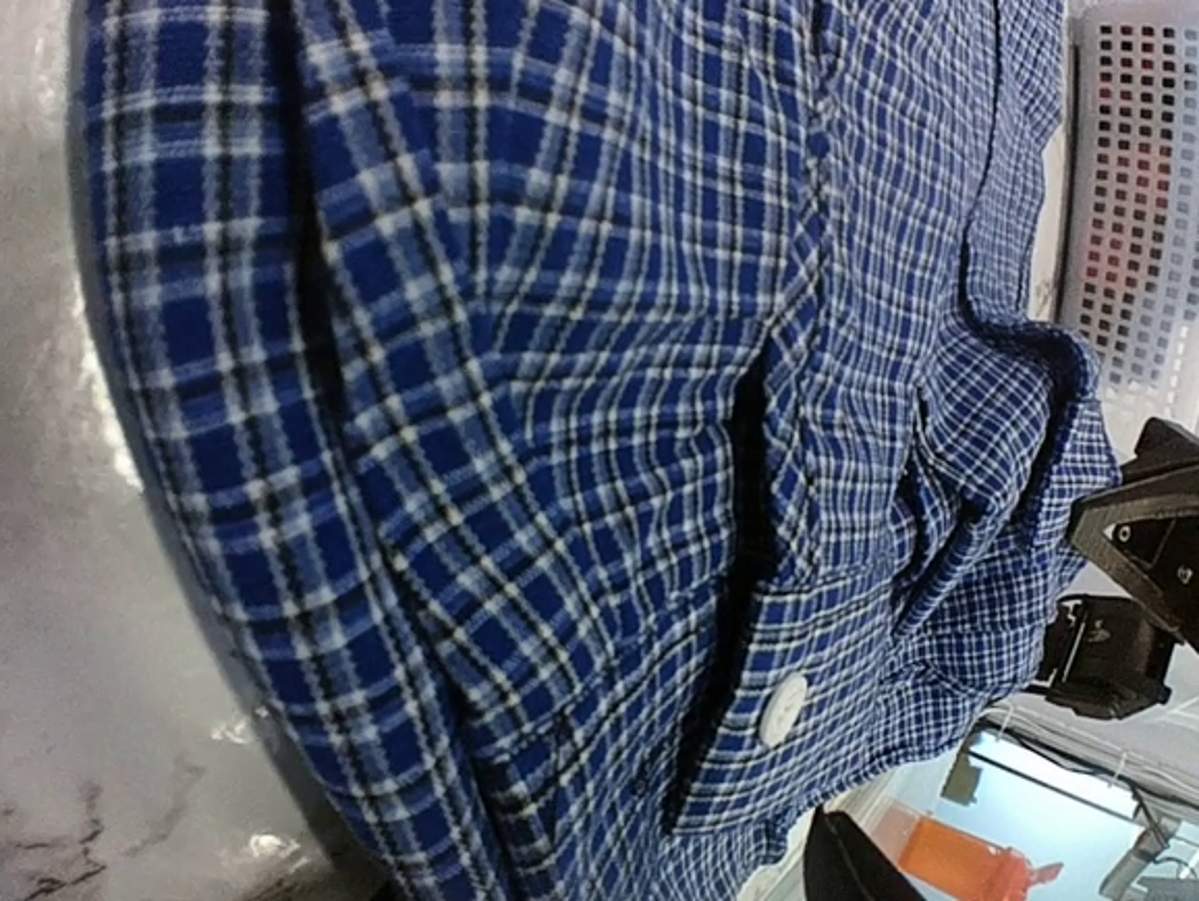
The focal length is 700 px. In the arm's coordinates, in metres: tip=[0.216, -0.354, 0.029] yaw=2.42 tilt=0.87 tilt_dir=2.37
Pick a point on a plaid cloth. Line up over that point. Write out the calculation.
Plaid cloth: pixel (594, 385)
Spot straight below the gripper: (626, 840)
Error right in the picture ≈ 0.008 m (as if seen from straight overhead; perspective puts the point's pixel left of the landing spot)
Error up in the picture ≈ 0.065 m
Picture right, in the arm's axes = (cos(yaw), sin(yaw)) = (cos(2.42), sin(2.42)) = (-0.751, 0.661)
Picture up, in the arm's axes = (-sin(yaw), cos(yaw)) = (-0.661, -0.751)
Move = error right × picture right + error up × picture up = 0.008 × (-0.751, 0.661) + 0.065 × (-0.661, -0.751) = (-0.049, -0.044) m
New position = tip + move = (0.216, -0.354) + (-0.049, -0.044) = (0.167, -0.398) m
Length of the move = √((-0.049)² + (-0.044)²) = 0.066 m
Lined up to begin with (within 0.02 m)? 0.066 ≥ 0.02, so no
